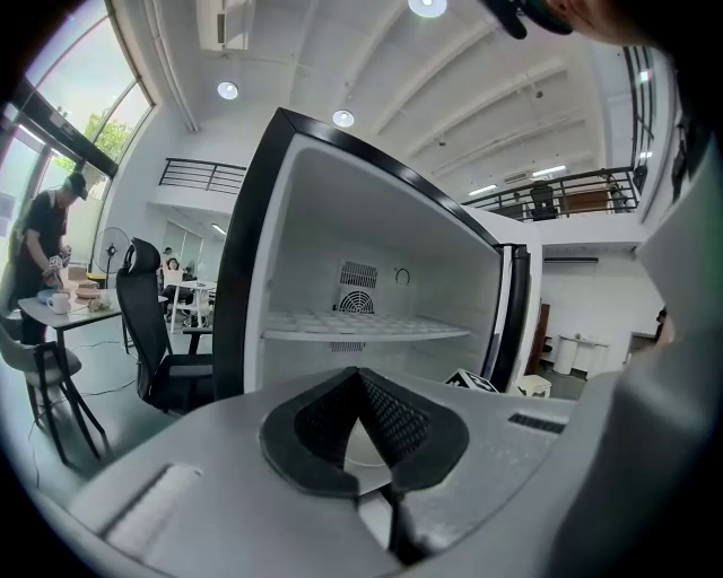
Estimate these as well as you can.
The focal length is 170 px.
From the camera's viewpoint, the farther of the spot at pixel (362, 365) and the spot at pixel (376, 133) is the spot at pixel (376, 133).
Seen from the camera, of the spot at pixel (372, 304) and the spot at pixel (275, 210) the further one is the spot at pixel (372, 304).
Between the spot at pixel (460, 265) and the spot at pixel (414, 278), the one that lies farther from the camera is the spot at pixel (414, 278).
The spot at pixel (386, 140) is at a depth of 268.4 centimetres.
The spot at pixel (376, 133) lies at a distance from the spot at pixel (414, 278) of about 356.3 centimetres.
